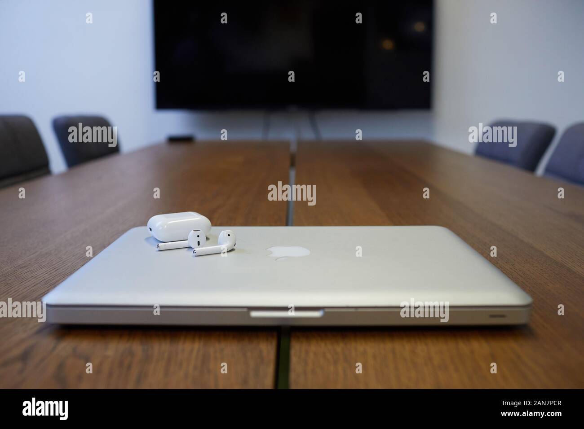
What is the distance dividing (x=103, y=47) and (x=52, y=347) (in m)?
3.40

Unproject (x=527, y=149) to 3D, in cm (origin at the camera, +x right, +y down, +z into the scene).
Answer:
(75, -21, 163)

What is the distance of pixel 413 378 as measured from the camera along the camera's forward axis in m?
0.30

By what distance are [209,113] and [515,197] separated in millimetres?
2793

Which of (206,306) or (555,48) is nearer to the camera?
(206,306)

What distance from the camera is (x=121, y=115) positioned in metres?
3.41

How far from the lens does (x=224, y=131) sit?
135 inches

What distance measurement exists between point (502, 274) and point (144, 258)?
10.9 inches

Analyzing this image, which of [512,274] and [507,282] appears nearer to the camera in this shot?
[507,282]

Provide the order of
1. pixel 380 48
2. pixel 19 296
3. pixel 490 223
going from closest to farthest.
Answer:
pixel 19 296 → pixel 490 223 → pixel 380 48

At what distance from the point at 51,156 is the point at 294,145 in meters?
2.20

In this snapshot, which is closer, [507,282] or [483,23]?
[507,282]

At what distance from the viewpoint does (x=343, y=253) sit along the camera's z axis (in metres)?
0.42

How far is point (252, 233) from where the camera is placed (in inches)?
19.3

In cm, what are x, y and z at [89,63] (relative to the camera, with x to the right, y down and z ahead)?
(-133, -99, 335)

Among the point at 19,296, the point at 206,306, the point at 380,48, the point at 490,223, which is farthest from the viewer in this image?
the point at 380,48

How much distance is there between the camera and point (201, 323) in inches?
13.5

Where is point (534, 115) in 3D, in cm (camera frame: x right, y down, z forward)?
(158, -65, 334)

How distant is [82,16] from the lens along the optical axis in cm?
330

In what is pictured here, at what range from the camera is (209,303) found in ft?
1.11

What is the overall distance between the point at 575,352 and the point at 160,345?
0.26 meters

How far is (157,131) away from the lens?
3.45 metres
